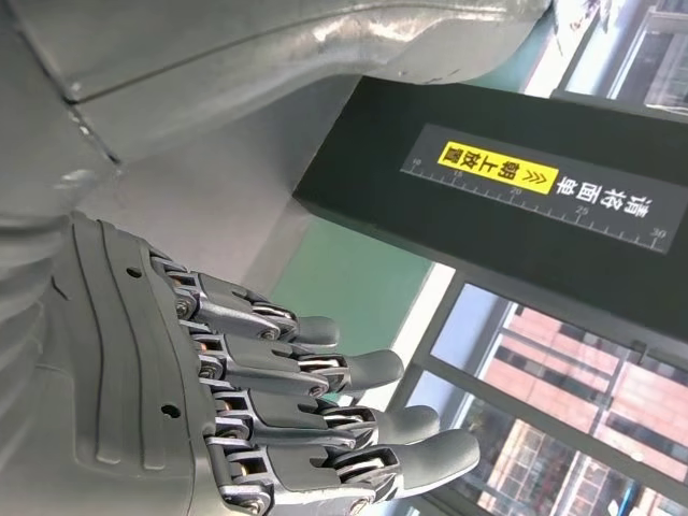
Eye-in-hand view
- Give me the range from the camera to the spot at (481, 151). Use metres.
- 0.344 metres from the camera.
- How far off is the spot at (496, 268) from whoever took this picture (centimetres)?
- Roughly 30.8 centimetres.
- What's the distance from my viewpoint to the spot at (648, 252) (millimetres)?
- I'd say 268 millimetres.
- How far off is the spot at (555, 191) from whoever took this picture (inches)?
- About 12.1 inches from the camera.
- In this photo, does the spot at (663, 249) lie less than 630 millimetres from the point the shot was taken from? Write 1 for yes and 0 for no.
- 1
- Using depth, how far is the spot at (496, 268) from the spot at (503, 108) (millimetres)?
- It's about 132 millimetres.
